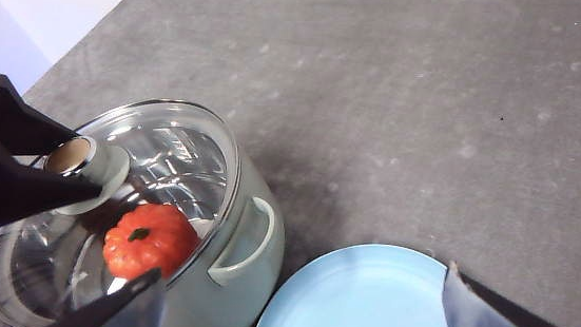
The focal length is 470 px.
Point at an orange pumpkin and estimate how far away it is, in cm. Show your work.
Pixel: (154, 236)
Edge pixels: (117, 275), (180, 212)
Apparent span = sqrt((180 - 117)**2 + (275 - 212)**2) = 89 px
Physical span ~ 7.5 cm
Depth = focal length * physical span / apparent span = 470 * 7.5 / 89 = 39.6 cm
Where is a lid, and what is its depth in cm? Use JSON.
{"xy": [44, 269], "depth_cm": 44.3}
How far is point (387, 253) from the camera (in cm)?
43.0
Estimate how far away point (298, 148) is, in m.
0.572
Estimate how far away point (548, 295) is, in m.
0.388
